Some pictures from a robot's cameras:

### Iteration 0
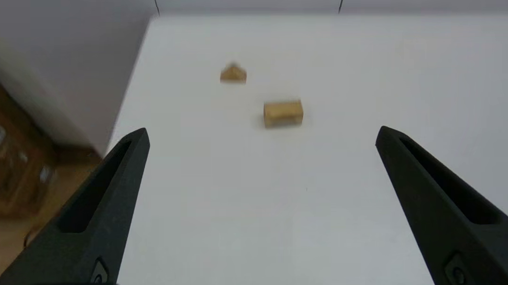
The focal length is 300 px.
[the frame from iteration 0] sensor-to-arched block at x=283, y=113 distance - 48 centimeters
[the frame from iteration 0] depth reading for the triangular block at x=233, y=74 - 55 centimeters

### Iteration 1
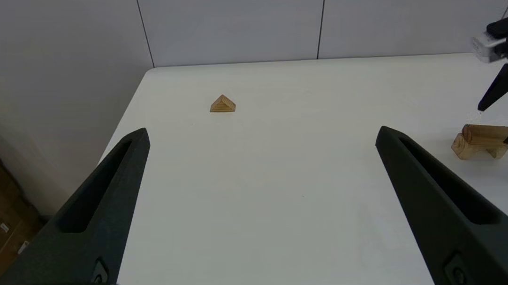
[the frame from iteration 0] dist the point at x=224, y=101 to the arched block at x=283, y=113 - 11 centimeters
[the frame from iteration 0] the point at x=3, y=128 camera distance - 98 centimeters

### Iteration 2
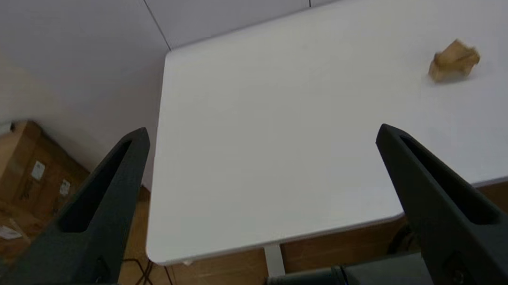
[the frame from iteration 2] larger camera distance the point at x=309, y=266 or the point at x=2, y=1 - The point at x=309, y=266
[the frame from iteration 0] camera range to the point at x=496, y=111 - 52 centimeters
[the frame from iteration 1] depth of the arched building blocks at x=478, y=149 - 44 centimeters
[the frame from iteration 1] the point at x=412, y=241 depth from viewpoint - 36 centimeters
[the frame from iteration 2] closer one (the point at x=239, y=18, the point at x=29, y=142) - The point at x=239, y=18
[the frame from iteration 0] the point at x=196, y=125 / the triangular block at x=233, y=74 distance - 12 centimeters
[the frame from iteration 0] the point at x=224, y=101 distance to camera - 53 centimeters
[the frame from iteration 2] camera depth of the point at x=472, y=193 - 8 centimeters
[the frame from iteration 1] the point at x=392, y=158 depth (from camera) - 12 centimeters
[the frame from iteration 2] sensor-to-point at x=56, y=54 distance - 83 centimeters
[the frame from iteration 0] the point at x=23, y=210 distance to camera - 111 centimeters
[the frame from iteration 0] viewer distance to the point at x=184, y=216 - 41 centimeters
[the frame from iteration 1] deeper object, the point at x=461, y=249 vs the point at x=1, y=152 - The point at x=1, y=152
